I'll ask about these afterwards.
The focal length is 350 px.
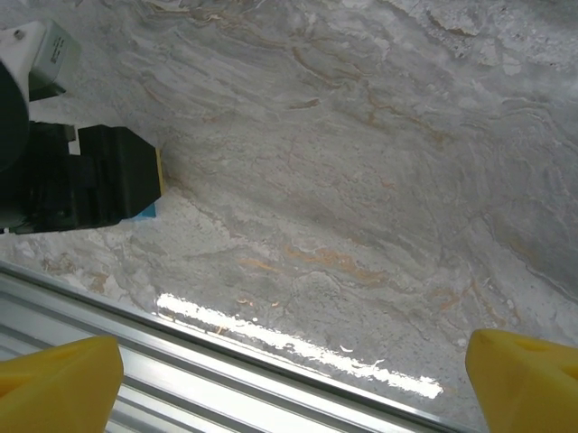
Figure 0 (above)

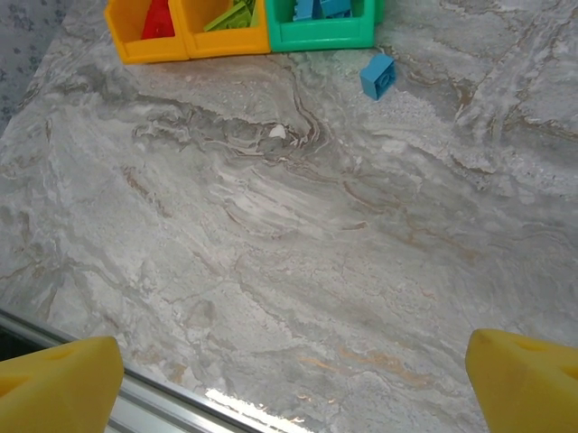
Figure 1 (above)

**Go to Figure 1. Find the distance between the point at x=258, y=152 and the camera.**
41.0 centimetres from the camera.

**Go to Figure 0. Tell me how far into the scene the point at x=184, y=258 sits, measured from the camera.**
Its depth is about 28.9 centimetres.

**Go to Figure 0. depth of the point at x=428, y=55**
The point at x=428, y=55 sits about 25.9 centimetres away.

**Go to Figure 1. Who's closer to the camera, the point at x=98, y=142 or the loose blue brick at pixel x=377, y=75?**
It looks like the loose blue brick at pixel x=377, y=75 is nearer.

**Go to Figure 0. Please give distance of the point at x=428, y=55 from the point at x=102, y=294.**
Somewhere around 32.8 centimetres.

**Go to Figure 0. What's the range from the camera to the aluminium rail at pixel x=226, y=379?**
Estimated at 27.6 centimetres.

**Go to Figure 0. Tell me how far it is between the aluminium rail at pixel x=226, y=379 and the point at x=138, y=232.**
Roughly 14.1 centimetres.

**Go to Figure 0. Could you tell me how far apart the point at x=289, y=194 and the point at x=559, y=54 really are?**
Close to 21.1 centimetres.

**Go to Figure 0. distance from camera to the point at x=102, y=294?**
Close to 30.4 centimetres.

